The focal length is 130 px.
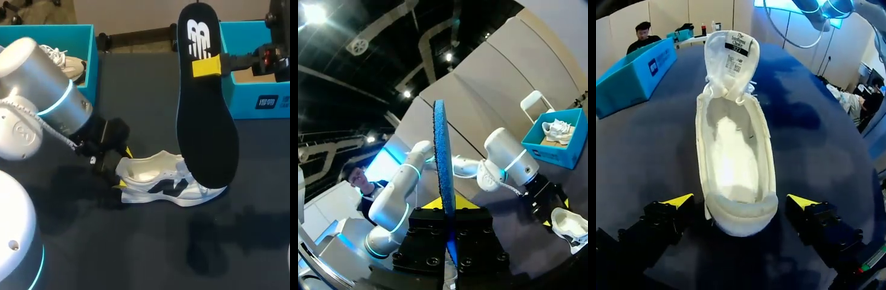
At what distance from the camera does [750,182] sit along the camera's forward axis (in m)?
0.19

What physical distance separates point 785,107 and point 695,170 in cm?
24.4

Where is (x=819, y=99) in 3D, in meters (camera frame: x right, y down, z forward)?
(0.250, -0.148, 0.335)

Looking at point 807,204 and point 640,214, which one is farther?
point 640,214

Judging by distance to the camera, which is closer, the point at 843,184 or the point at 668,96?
the point at 843,184

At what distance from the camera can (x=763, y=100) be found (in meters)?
0.30

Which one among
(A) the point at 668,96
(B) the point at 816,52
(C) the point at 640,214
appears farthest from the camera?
(B) the point at 816,52

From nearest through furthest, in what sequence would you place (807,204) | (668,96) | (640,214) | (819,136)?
(807,204), (640,214), (819,136), (668,96)

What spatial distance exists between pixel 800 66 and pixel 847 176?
52.9 cm

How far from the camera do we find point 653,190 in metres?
0.17

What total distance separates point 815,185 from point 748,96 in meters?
0.18

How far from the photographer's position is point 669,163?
19.9 cm

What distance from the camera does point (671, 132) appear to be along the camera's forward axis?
0.24 m

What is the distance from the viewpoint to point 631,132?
0.23 metres

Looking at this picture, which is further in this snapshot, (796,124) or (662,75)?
(662,75)

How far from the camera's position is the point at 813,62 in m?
1.63

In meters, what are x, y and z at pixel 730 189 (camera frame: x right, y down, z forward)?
(-0.016, 0.065, 0.180)

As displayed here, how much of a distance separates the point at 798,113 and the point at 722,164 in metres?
0.22

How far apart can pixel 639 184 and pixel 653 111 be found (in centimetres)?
19.3

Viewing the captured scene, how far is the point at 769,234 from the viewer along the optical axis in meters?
0.15

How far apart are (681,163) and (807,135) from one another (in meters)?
0.26

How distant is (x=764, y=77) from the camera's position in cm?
37.0

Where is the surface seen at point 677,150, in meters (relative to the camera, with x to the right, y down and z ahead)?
(-0.116, 0.009, 0.214)
